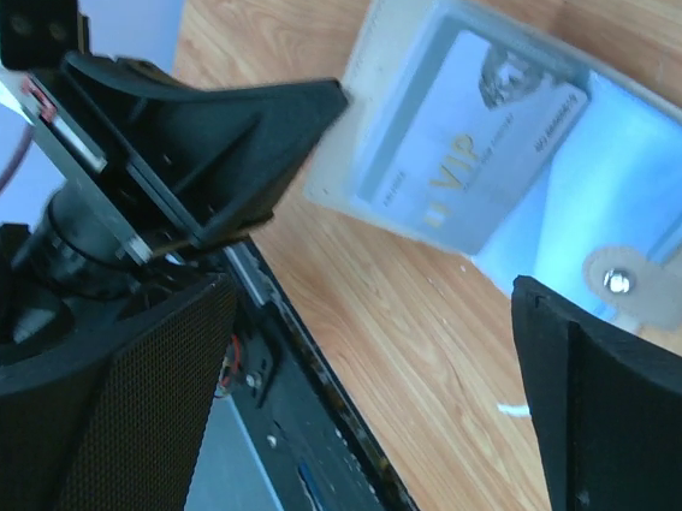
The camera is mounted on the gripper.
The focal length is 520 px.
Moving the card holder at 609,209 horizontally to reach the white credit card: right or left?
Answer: left
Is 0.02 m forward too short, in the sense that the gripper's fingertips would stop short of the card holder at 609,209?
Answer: yes
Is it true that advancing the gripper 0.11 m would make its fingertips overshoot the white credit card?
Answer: yes
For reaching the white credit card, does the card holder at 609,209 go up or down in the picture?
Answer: up
